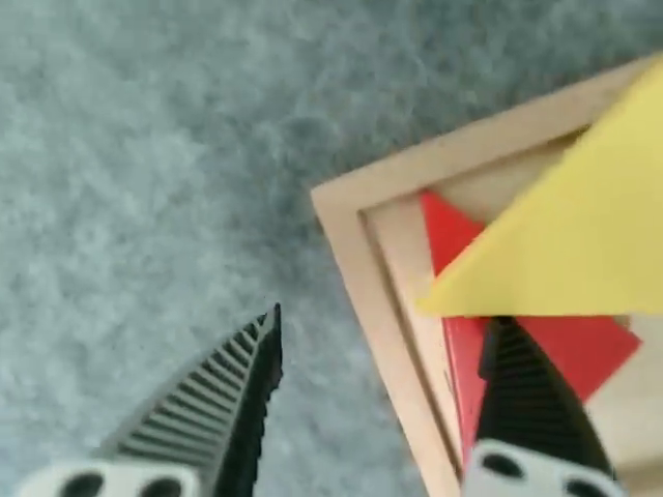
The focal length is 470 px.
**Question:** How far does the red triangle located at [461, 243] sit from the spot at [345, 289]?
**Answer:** 1.4 in

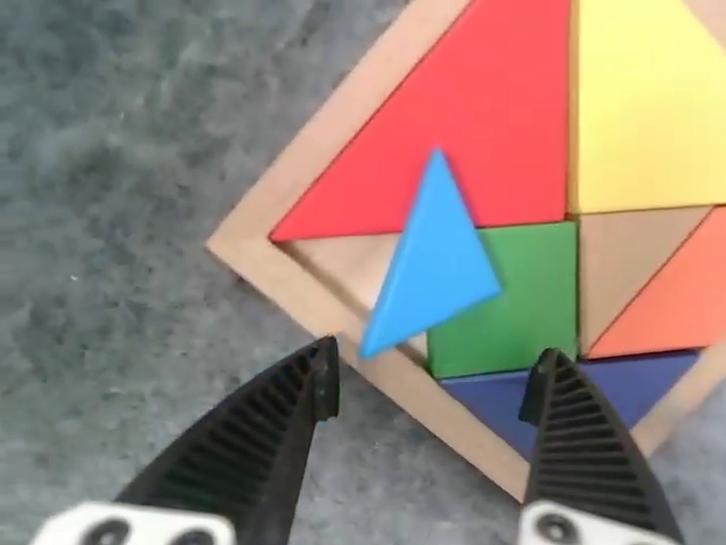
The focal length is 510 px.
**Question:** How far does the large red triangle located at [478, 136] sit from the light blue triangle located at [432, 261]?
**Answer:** 1.2 in

